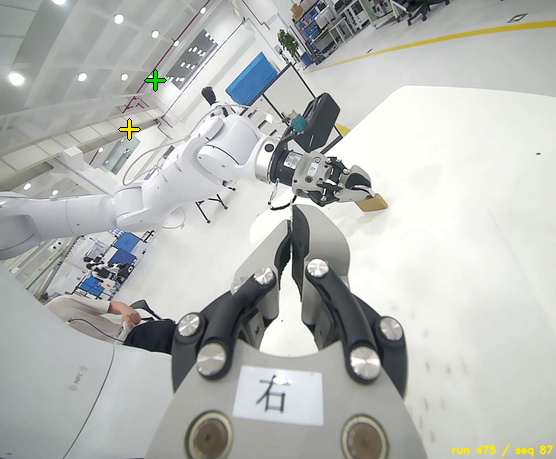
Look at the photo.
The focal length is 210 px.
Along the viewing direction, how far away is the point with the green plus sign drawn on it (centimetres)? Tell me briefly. I'd say 495.8 cm.
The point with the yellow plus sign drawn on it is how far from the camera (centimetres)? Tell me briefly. 482.8 cm, roughly.
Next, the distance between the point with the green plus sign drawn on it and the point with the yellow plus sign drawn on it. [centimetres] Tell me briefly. Approximately 141.4 cm.
